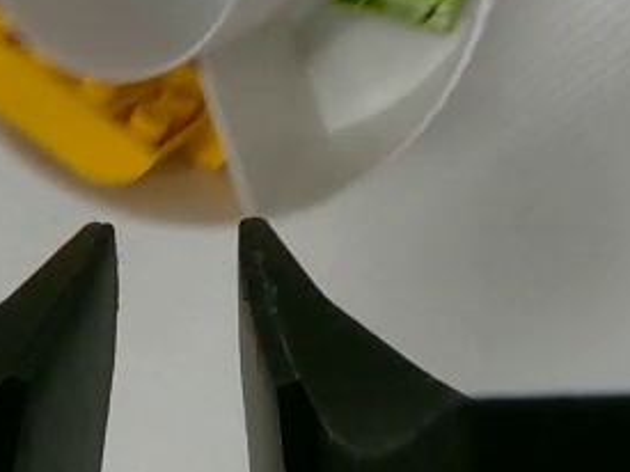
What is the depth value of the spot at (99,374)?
Around 13.0 centimetres.
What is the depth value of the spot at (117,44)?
Around 19.4 centimetres.
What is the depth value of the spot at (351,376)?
Around 8.6 centimetres.
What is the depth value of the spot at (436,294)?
Around 31.1 centimetres.
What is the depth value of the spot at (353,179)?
Around 21.2 centimetres.
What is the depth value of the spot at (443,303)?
Around 31.1 centimetres.
